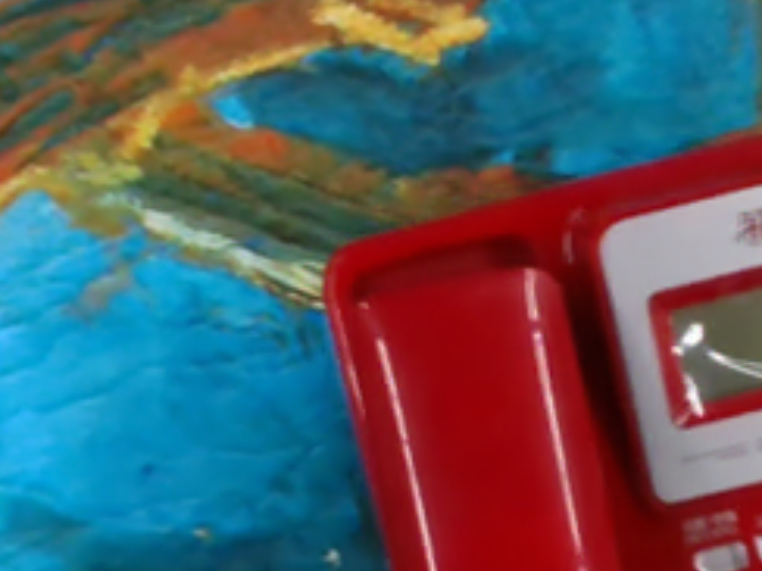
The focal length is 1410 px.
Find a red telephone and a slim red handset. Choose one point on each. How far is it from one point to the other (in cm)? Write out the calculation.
Red telephone: pixel (704, 379), depth ≈ 32.2 cm
Slim red handset: pixel (482, 429), depth ≈ 31.1 cm
Gap in the image plane ≈ 5.2 cm
Depth gap = 32.2 − 31.1 = 1.1 cm
Straight-line distance = √(gap in the image plane² + depth gap²) = √(5.2² + 1.1²) = 5.3 cm
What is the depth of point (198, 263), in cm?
37.7
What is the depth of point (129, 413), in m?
0.373
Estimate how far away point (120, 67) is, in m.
0.380
